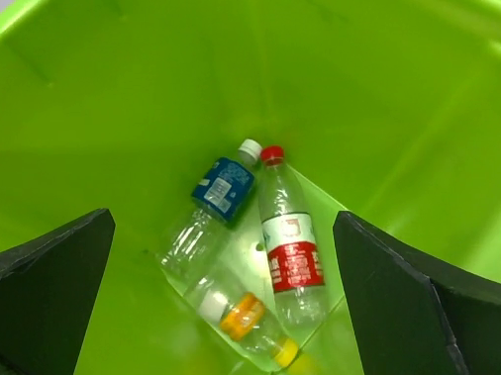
From the camera's perspective, if the gripper moves sideways to knock the bottle at 288,229 aside, is the gripper side closest to the bottle at 288,229 its left or right? Format: JSON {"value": "right"}
If you were moving the bin at 373,53 instead, would you move it left or right, as the camera sees it, to put it dead centre? Format: JSON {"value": "left"}
